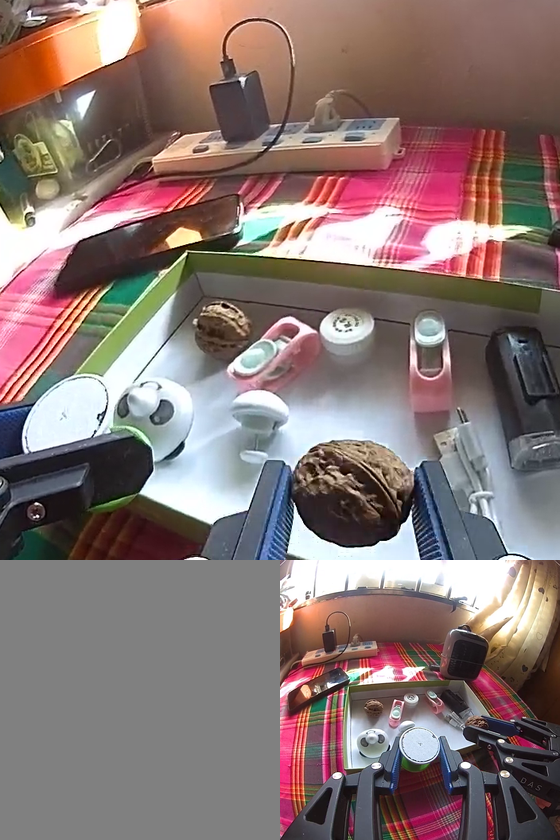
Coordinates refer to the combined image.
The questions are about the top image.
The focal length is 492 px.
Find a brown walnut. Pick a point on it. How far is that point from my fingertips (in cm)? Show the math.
Where the fingertips would meet: at (350, 487), depth ≈ 12.9 cm
Brown walnut: at (353, 491), depth ≈ 10.5 cm
Ahead = object depth - fingertip depth = 10.5 - 12.9 = -2.4 cm
Right of the fingertips ≈ 0.0 cm
Down from the fingertips ≈ -0.6 cm
Total distance = sqrt(ahead^2 + right^2 + down^2) = sqrt((-2.4)^2 + 0.0^2 + (-0.6)^2) = 2.5 cm
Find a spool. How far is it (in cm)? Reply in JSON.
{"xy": [67, 414], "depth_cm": 12.5}
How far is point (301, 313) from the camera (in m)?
0.273
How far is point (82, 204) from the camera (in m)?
0.491
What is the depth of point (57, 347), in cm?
29.6
